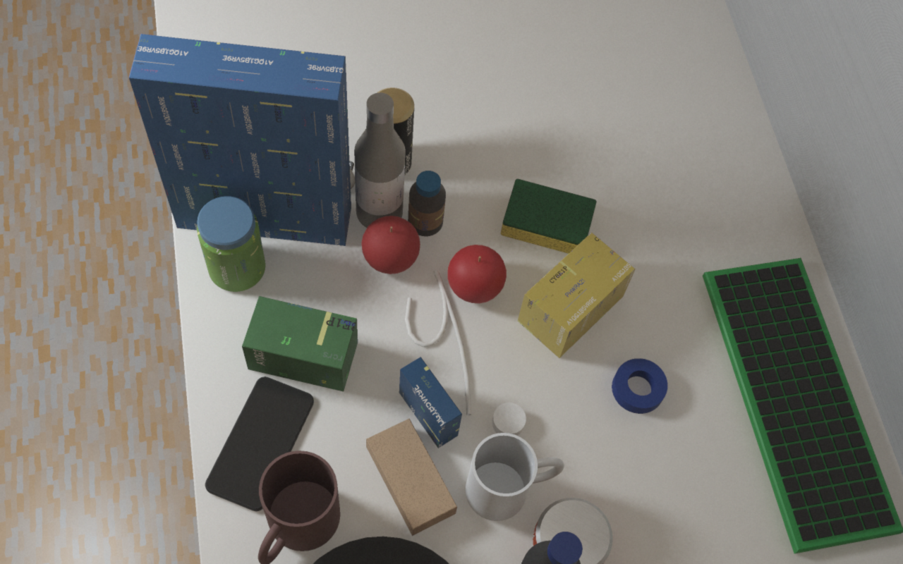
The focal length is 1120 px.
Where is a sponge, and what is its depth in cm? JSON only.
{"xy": [547, 216], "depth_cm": 140.4}
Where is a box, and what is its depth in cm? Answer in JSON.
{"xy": [410, 476], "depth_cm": 124.4}
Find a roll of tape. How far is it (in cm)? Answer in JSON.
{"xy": [644, 372], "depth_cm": 133.4}
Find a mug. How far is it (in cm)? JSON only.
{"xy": [298, 501], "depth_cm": 124.9}
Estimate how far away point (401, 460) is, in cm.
125.2
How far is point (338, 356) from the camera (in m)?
1.261
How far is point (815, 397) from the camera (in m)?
1.331
